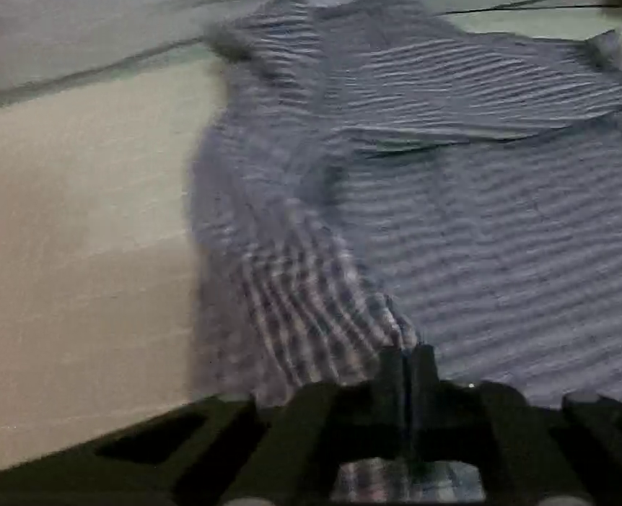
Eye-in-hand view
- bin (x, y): bin not found
- farther from viewpoint the spot at pixel column 377, row 106 vs the spot at pixel column 545, row 286: the spot at pixel column 377, row 106
- nearer item, the spot at pixel column 141, row 346 vs the spot at pixel column 534, row 325: the spot at pixel column 534, row 325
- checked shirt in view: yes
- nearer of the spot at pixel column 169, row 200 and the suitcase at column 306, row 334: not in view
